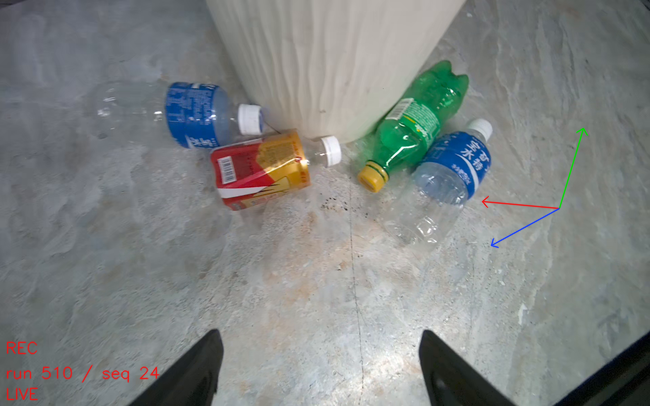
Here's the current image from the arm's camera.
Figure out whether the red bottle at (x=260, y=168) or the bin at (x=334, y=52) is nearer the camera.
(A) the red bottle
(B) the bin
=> B
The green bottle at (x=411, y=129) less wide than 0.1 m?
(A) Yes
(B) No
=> A
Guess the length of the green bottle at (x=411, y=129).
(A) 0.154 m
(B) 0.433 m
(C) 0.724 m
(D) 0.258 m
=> A
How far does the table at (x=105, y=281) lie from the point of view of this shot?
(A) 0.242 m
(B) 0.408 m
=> A
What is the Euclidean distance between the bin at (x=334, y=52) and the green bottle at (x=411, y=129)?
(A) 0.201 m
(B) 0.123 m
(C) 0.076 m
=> B
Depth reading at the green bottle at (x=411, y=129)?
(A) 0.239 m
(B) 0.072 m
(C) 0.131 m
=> A
